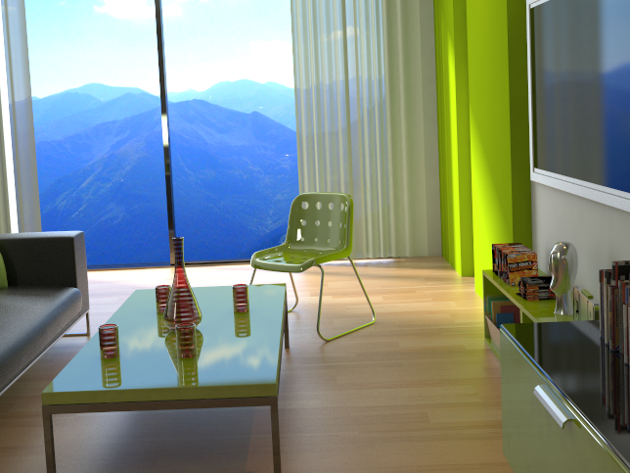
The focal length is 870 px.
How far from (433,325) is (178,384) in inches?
90.9

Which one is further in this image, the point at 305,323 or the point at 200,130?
the point at 200,130

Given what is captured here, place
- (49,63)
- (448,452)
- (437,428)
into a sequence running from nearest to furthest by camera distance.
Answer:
(448,452) → (437,428) → (49,63)

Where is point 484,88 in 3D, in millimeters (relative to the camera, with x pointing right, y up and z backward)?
(1008, 879, -5158)

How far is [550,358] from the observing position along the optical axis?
7.72 feet

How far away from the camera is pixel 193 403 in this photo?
2990 mm

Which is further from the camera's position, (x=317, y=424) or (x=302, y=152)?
(x=302, y=152)

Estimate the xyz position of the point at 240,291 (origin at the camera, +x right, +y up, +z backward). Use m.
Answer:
(-0.35, -0.25, -4.01)

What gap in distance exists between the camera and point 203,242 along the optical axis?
13413mm

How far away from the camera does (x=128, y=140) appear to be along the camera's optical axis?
13.0 meters

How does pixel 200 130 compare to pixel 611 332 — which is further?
pixel 200 130

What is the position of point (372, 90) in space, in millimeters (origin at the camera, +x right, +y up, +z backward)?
(458, 1167, -6910)

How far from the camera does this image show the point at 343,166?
6951 mm

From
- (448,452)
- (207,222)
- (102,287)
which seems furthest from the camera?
(207,222)

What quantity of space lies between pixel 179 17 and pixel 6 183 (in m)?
6.60

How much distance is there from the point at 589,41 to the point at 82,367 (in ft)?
7.70

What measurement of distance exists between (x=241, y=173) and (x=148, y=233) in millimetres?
1699

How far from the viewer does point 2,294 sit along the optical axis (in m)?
4.50

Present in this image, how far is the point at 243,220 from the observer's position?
13.4 metres

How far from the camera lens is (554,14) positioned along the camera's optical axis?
3.92 m

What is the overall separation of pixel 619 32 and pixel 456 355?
1887mm

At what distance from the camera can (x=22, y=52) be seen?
6.80 m

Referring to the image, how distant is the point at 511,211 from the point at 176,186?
30.0ft
